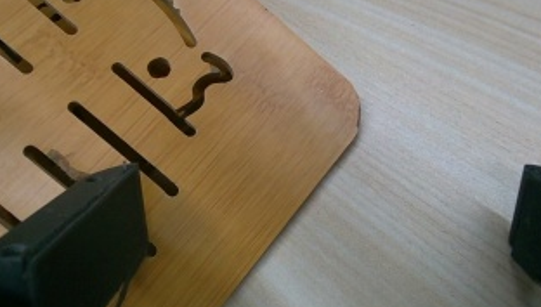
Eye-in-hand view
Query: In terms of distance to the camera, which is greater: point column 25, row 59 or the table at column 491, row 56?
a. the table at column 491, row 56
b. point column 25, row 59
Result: a
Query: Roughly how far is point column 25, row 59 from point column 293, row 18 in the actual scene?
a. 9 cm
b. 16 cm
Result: a
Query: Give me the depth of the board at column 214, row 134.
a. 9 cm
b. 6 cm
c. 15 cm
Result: a
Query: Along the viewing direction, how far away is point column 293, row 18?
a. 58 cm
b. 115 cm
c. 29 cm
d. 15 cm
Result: d
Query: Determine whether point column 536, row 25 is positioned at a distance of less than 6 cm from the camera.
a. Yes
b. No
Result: b
